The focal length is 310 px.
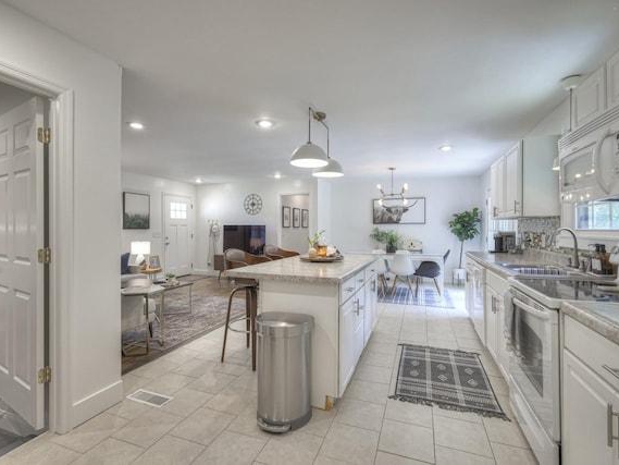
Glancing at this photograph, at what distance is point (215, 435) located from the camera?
72.0 inches

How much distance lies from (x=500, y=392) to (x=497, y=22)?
246 cm

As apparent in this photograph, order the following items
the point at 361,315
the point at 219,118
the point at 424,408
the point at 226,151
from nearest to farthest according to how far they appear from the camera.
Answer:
the point at 424,408
the point at 361,315
the point at 219,118
the point at 226,151

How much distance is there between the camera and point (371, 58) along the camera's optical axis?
212 centimetres

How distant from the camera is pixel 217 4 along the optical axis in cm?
162

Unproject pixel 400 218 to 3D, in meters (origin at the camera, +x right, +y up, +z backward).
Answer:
(2.12, 0.33, -7.18)

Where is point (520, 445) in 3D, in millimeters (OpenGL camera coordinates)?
(1190, -1204, -1745)

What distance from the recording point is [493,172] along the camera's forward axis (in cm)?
405

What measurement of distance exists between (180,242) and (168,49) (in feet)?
20.3

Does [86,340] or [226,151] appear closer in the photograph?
[86,340]

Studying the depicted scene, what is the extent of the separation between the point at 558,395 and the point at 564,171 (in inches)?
60.6

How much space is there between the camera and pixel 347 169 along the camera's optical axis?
19.6 feet

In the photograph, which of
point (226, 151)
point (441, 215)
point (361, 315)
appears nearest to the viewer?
point (361, 315)

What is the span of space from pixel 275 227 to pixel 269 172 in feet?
5.07

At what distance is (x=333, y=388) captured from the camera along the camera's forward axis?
2.06 m

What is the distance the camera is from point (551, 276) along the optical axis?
81.2 inches

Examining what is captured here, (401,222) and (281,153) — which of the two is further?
(401,222)

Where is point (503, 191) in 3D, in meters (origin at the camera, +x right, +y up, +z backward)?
(2.22, 0.47, -3.54)

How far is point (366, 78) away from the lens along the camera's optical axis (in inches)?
94.9

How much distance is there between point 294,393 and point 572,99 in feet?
9.38

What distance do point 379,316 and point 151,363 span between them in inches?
111

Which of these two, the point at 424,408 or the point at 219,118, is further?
the point at 219,118

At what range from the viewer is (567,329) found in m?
1.32
